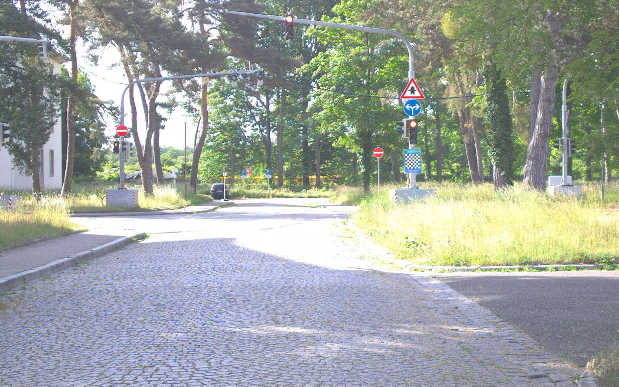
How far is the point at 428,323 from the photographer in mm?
11987

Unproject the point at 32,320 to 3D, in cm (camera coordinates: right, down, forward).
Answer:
(-301, 142, 1209)

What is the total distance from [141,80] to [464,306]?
4974cm

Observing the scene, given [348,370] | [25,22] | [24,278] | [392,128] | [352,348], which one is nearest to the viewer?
[348,370]

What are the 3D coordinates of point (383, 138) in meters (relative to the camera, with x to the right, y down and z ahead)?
(4.40, -2.90, 63.81)

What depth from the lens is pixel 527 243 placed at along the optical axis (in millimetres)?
20190

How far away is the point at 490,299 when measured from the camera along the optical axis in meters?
14.2

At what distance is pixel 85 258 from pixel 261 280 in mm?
6104

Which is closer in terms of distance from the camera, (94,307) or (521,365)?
(521,365)

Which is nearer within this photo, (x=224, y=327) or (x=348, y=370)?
(x=348, y=370)

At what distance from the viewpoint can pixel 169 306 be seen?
13.1 m

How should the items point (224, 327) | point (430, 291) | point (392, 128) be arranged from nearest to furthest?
point (224, 327), point (430, 291), point (392, 128)

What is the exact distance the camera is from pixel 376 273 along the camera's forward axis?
58.3 ft

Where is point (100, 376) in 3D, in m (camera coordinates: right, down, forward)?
(-1.60, 1.43, 8.51)

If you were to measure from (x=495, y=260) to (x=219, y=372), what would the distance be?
10950mm

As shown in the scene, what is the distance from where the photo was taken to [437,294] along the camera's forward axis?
15107 mm

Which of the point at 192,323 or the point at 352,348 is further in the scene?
the point at 192,323

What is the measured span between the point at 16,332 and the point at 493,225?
13702 millimetres

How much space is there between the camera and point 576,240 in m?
20.1

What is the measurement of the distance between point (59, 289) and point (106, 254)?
7.76 meters

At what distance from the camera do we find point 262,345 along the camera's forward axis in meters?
10.0

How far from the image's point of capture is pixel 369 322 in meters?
11.8

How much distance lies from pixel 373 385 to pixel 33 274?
10024mm
